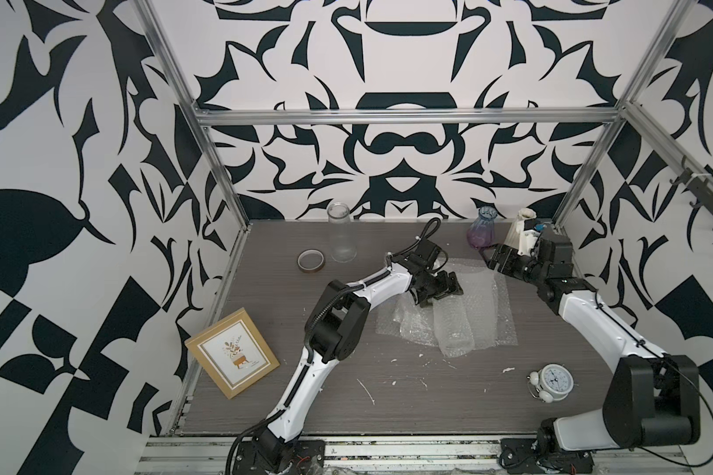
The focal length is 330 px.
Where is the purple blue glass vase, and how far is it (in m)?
(483, 229), 1.073 m
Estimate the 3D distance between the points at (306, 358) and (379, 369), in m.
0.316
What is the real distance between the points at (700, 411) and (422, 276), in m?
0.516
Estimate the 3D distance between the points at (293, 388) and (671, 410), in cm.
59.2
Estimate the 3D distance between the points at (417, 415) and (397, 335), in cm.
21.0
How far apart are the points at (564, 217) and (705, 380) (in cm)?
66.2
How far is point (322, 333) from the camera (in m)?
0.608
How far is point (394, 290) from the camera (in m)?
0.706
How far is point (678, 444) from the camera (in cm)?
44.3
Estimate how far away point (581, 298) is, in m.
0.595
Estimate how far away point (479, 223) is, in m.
1.081
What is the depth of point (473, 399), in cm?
84.2
